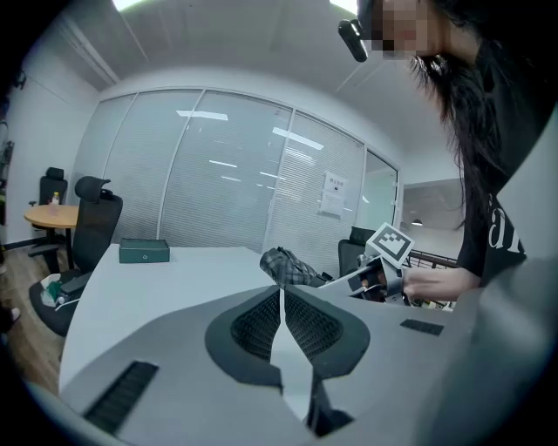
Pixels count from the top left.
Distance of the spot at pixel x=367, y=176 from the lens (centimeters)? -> 157.8 cm
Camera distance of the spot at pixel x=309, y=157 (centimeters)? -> 134.0 cm
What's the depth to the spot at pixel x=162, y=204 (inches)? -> 40.2 in
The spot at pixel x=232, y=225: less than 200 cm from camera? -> Yes
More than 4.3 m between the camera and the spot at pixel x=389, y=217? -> No
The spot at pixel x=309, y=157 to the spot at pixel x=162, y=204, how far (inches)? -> 62.9 in
